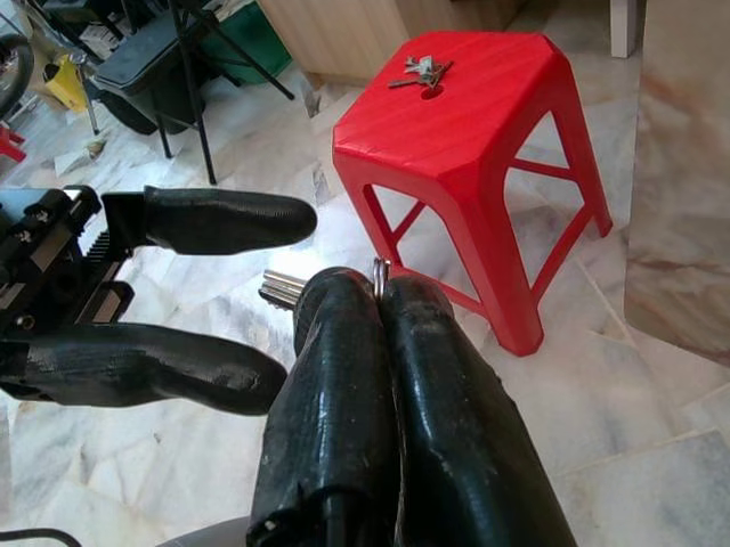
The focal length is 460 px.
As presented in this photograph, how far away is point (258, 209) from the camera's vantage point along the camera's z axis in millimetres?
187

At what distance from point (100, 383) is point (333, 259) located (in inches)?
42.36

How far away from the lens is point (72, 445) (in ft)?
4.004

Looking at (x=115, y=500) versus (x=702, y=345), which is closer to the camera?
(x=702, y=345)

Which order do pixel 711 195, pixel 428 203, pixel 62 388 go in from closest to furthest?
pixel 62 388 → pixel 711 195 → pixel 428 203

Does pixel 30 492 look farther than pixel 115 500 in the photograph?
Yes

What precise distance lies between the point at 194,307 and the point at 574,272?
105.1 centimetres

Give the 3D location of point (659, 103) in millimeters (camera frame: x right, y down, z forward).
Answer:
(207, -114, 316)

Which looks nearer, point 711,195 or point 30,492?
point 711,195

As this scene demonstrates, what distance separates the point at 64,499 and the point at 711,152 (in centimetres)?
143.5

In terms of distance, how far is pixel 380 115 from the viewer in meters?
0.701

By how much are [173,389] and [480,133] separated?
52.5 cm

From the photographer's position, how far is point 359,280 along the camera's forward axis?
0.092 m

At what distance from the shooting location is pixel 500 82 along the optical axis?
1.994 feet

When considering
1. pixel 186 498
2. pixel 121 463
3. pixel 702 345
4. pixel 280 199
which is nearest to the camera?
pixel 280 199

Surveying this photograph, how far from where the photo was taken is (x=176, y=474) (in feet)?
3.308

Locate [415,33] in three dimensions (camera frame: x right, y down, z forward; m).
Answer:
(0.127, -0.571, 1.116)

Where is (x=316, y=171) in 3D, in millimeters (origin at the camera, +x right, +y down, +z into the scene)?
(-153, -302, 1461)

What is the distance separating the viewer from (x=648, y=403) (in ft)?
2.402

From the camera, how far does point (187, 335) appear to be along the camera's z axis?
0.146 metres

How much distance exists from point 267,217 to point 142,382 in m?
0.079

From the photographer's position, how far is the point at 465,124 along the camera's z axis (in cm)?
59.8

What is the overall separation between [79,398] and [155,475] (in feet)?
3.491
